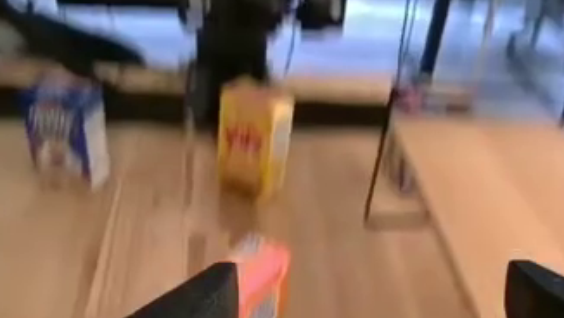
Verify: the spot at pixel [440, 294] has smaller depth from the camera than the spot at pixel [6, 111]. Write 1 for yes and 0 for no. 1
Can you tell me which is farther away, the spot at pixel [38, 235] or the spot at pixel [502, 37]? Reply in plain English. As for the spot at pixel [38, 235] and the spot at pixel [502, 37], the farther away is the spot at pixel [502, 37].
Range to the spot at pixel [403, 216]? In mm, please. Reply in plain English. The distance between the lens and the spot at pixel [403, 216] is 676 mm.
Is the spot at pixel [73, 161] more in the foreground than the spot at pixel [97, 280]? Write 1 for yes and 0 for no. 0
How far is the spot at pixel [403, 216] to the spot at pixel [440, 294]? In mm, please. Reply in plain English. The distance of the spot at pixel [403, 216] from the spot at pixel [440, 294] is about 126 mm.
